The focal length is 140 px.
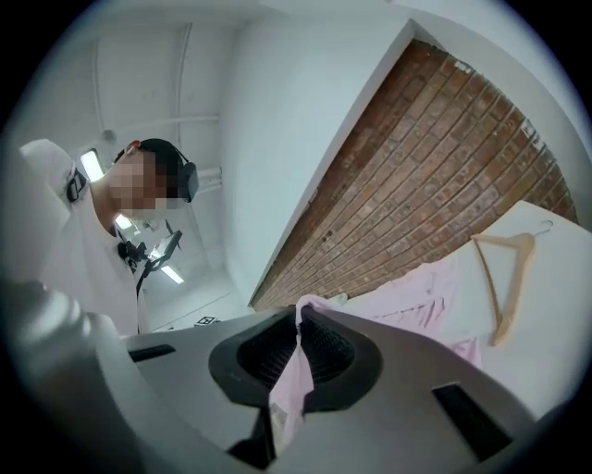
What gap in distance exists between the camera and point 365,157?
546 mm

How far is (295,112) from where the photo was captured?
21.84 inches

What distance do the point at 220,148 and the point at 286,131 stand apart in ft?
4.343

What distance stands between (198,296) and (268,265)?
4.016 m

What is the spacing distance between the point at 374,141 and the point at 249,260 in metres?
1.902

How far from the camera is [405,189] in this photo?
1.567 feet

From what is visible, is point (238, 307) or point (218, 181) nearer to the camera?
point (218, 181)

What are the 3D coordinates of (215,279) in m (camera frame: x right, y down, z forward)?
(-2.898, 1.366, 4.282)

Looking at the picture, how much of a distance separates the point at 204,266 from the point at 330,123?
193.51 inches

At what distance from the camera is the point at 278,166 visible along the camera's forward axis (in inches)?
31.01

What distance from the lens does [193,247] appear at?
3026 millimetres

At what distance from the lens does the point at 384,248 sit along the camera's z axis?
635 mm

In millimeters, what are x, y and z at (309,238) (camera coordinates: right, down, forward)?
(72, -6, 1024)

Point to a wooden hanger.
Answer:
[504,242]

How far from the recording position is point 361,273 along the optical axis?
787mm

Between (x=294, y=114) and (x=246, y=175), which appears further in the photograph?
(x=246, y=175)

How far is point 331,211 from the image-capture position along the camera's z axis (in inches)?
31.50

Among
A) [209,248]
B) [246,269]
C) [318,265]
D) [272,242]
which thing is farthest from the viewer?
[209,248]
